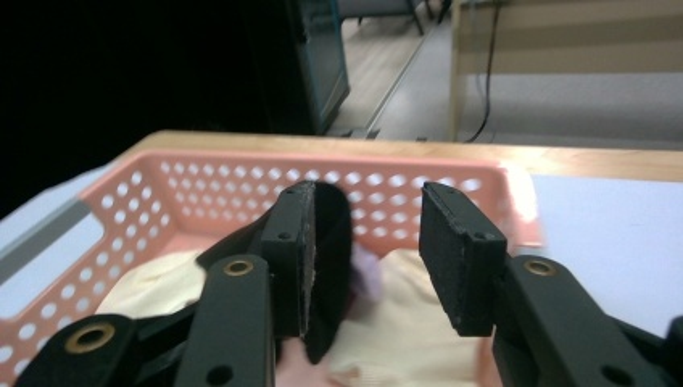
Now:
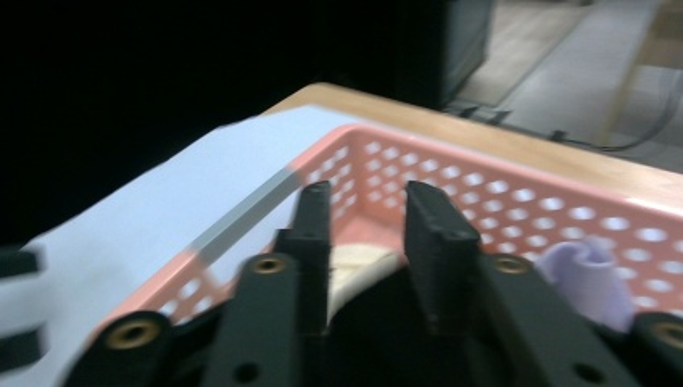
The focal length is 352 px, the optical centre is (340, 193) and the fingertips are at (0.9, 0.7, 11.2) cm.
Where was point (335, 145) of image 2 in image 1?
[126, 172]
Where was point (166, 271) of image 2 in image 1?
out of view
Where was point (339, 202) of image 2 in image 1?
[148, 222]
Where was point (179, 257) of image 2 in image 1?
out of view
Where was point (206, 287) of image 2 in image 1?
out of view
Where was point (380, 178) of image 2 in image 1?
[188, 193]
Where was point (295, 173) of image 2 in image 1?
[81, 201]
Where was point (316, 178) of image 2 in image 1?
[110, 203]
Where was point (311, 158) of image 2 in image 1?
[99, 186]
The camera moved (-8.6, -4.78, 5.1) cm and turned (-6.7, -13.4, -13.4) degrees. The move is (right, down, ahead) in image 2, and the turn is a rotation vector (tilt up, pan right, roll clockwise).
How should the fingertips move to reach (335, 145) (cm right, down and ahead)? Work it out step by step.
Match in image 1: (126, 172)
Lens distortion: small
With the camera's turn undone = (126, 172) rotated by (6.7, 13.4, 13.4) degrees = (237, 98)
Parallax in x = 237 − 335 = -98 px
Pixels from centre = 237 − 340 = -103 px
Depth = (focal length × move right − pixels from centre × move ahead) / parallax = (352 × (-8.6) − (-103) × 5.1) / (-98) = (-3027.2 − (-525.3)) / (-98) = -2501.9 / (-98) = 25.5 cm
Right of the camera = (x − centre x) × depth / focal length = (335 − 340) × 25.5 / 352 = -0.4 cm
Down from the camera = (y − centre y) × depth / focal length = (145 − 193) × 25.5 / 352 = -3.5 cm
Offset = (right, down, depth) − fingertips = (-0.4, -3.5, 25.5) − (0.9, 0.7, 11.2) = (-1.3, -4.2, 14.3) cm
Between the fingers? no
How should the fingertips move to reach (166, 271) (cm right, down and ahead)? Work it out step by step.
Match in image 1: out of view, so can't triangulate
Depth by eye ≈ 17.9 cm
Right of the camera = (x − centre x) × depth / focal length = (166 − 340) × 17.9 / 352 = -8.8 cm
Down from the camera = (y − centre y) × depth / focal length = (271 − 193) × 17.9 / 352 = 4.0 cm
Offset = (right, down, depth) − fingertips = (-8.8, 4.0, 17.9) − (0.9, 0.7, 11.2) = (-9.7, 3.3, 6.7) cm
Between the fingers? no
